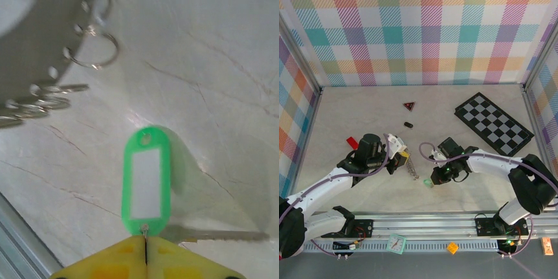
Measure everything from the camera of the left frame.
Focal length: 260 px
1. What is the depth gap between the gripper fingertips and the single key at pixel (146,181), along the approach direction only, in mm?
~25 millimetres
